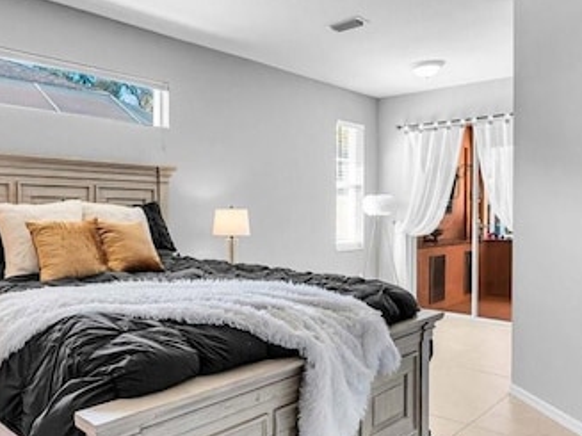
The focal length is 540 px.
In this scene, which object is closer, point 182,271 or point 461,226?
point 182,271

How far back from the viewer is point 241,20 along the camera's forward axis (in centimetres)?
397

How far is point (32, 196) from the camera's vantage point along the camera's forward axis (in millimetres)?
3099

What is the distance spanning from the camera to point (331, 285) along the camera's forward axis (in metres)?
2.53

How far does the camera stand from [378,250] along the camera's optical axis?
686cm

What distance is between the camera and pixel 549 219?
3.60m

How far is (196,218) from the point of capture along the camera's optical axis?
176 inches

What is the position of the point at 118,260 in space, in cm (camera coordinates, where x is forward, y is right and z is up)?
(281, -95, -23)

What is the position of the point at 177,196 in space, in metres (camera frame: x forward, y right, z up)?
(4.30, -0.94, 0.18)

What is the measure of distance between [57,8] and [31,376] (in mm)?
2799

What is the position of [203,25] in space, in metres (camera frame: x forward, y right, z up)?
(4.02, -0.67, 1.45)

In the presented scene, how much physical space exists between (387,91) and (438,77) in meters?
0.76

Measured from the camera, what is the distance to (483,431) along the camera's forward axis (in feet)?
10.4

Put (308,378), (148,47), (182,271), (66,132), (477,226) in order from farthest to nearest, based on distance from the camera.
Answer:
(477,226) > (148,47) > (66,132) > (182,271) > (308,378)

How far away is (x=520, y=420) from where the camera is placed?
3379 mm

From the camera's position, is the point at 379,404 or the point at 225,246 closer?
the point at 379,404

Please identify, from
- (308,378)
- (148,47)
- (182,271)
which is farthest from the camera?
(148,47)

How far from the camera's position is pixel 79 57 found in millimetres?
3519

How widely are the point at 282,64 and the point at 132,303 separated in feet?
12.6

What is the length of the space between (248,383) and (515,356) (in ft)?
9.18

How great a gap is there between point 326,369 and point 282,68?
4099mm

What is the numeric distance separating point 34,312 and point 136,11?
8.66 ft

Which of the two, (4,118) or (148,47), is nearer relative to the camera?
(4,118)
